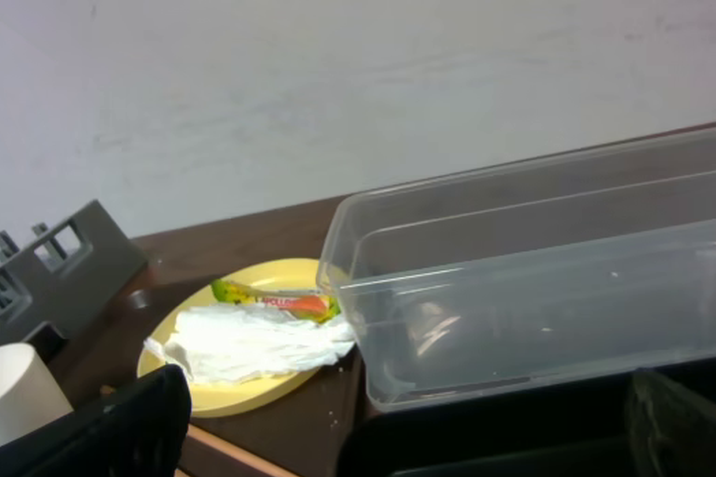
If I tell someone standing where the camera is to look right of the cup to find the white tissue, is that correct advice? -> yes
Which way should the camera pan to bring the cup to the centre of the view, left or right? -> left
Sweeping your eyes across from the left edge, would the white tissue be seen before or after the midpoint? -> before
